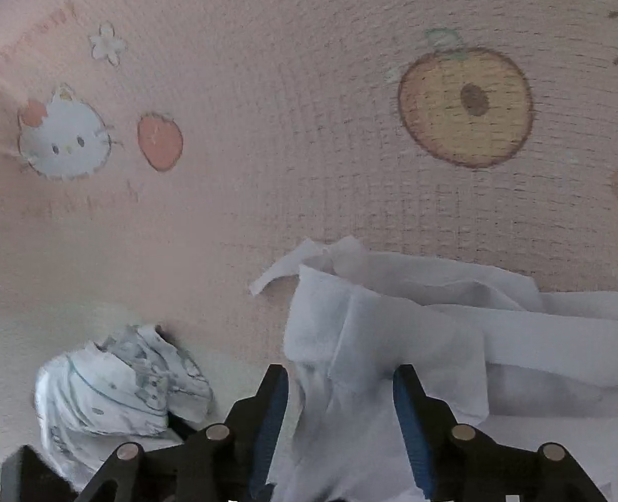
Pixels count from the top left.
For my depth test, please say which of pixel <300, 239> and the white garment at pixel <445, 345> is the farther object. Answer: Pixel <300, 239>.
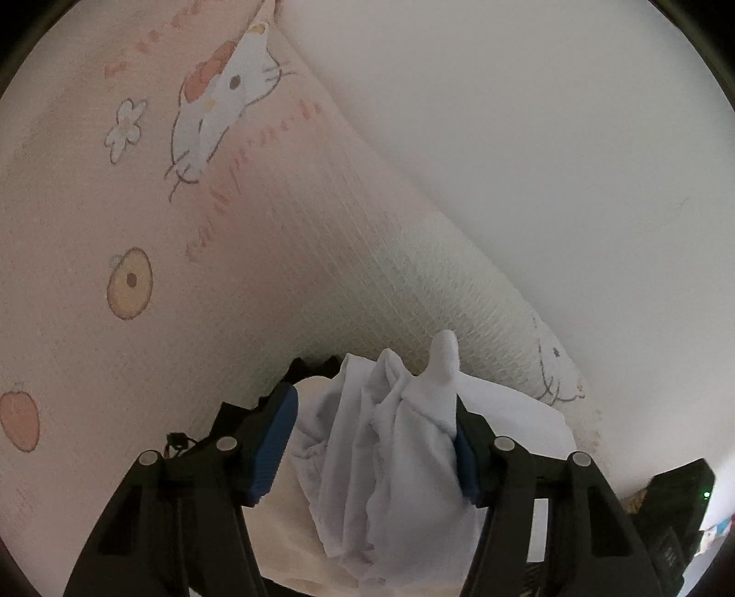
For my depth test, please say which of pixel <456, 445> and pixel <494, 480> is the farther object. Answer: Pixel <456, 445>.
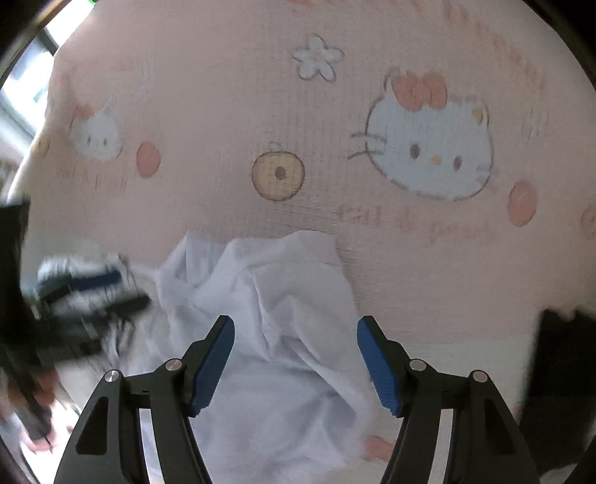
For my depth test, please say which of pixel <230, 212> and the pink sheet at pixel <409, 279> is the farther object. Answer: Pixel <230, 212>.
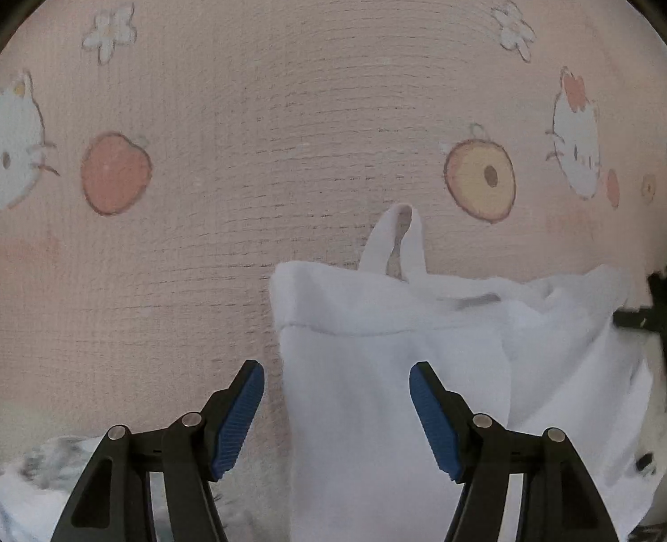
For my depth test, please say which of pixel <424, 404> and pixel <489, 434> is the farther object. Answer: Pixel <424, 404>.
